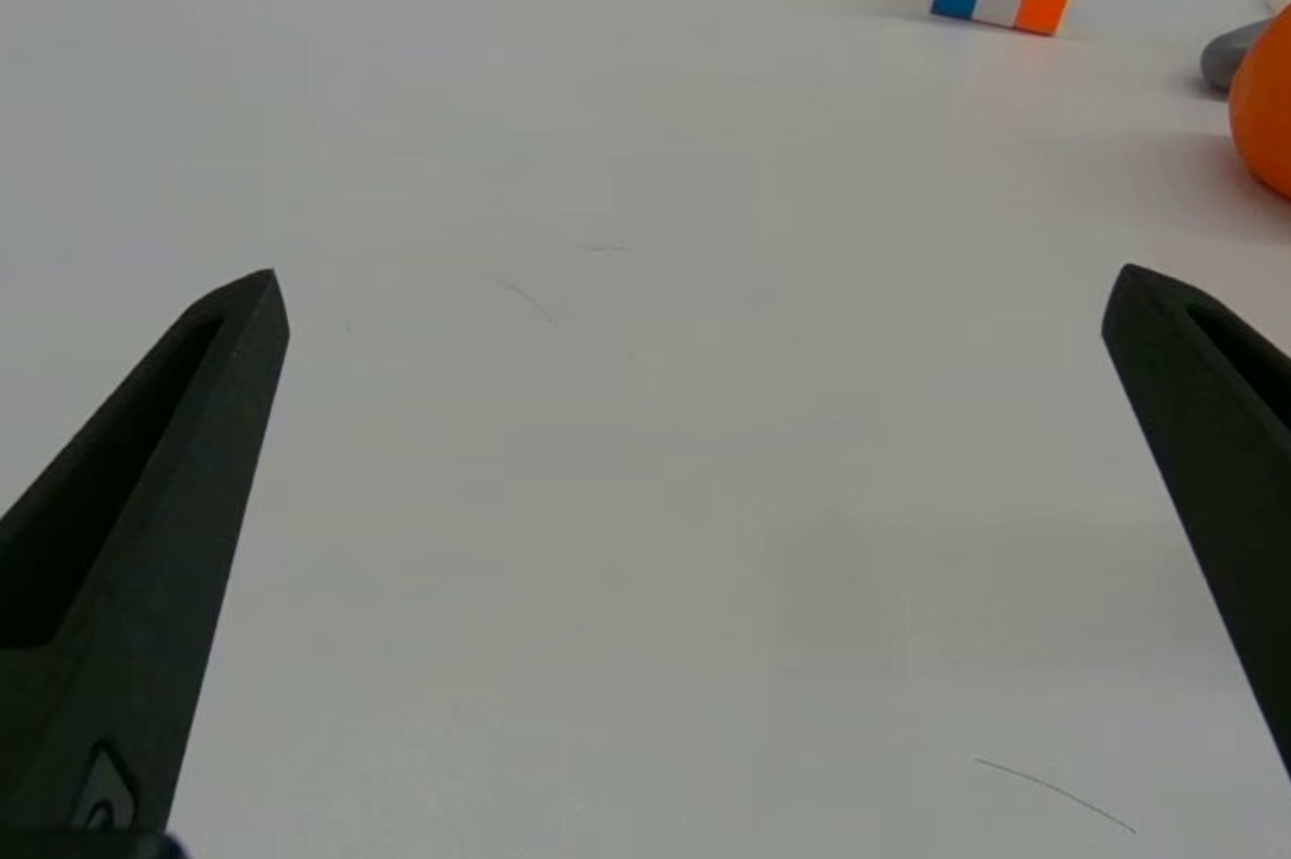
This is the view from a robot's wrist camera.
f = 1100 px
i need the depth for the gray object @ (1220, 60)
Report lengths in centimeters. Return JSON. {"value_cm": 44.0}
